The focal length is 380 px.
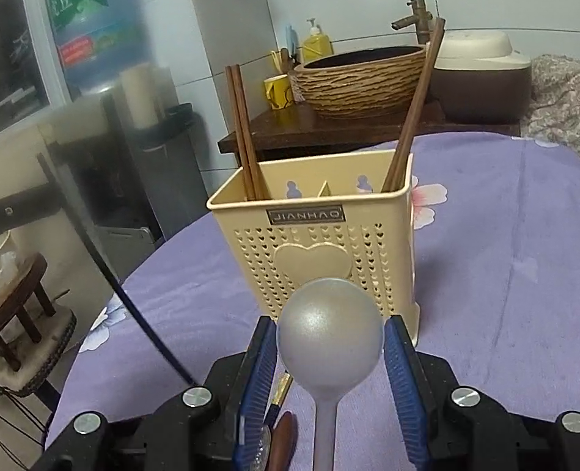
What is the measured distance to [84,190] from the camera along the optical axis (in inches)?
44.00

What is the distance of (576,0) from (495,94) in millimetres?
623

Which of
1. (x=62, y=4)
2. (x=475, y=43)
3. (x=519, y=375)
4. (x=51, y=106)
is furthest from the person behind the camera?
(x=51, y=106)

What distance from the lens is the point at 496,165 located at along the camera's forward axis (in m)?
0.495

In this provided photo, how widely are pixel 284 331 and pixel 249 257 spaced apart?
0.166m

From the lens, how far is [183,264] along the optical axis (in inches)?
19.93

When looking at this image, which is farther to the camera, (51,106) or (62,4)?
(51,106)

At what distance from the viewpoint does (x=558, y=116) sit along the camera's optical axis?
0.612 m

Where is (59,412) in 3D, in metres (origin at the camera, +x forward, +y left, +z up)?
(0.324, 0.259, -0.192)

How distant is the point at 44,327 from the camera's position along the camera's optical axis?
25.58 inches

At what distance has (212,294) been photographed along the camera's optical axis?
431mm

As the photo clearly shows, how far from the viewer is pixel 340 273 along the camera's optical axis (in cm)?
26.4

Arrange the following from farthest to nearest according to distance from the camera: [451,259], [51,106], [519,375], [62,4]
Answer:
[51,106] → [62,4] → [451,259] → [519,375]

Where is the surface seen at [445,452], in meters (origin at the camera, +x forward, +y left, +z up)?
(0.060, -0.029, -0.043)

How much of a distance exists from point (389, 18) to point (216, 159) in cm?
72.6

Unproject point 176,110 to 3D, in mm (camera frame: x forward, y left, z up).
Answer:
(1008, 331, 356)

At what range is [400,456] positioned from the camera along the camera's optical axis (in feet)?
0.723

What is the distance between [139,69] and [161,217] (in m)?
0.441

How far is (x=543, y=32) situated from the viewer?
2.743ft

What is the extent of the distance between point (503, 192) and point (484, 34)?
44.5cm

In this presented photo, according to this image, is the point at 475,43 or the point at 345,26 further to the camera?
the point at 345,26

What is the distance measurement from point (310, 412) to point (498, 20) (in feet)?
3.894

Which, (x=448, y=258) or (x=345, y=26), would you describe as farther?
(x=345, y=26)
